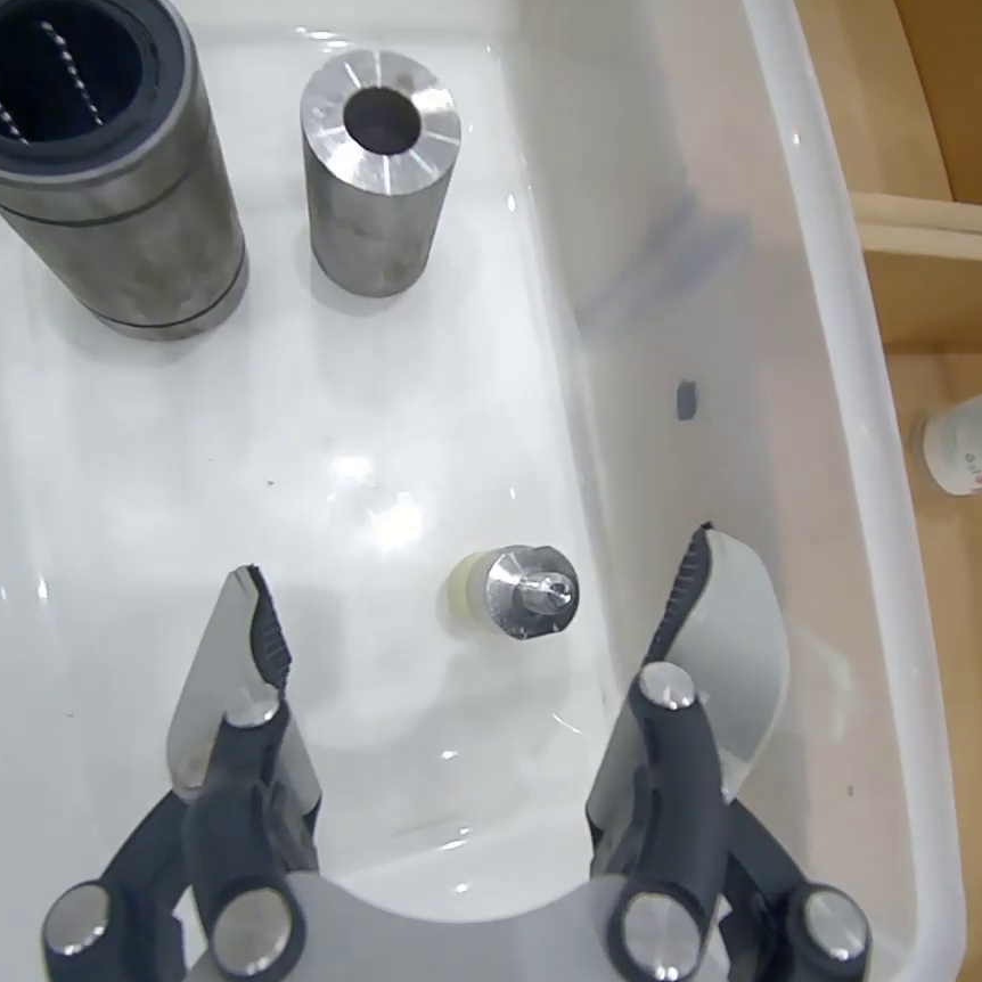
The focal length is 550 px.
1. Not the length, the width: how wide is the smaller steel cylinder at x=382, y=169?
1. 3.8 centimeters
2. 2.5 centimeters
1
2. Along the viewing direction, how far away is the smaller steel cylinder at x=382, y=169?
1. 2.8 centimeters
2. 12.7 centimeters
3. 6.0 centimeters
2
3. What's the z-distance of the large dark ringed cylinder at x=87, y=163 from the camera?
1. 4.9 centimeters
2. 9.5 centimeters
2
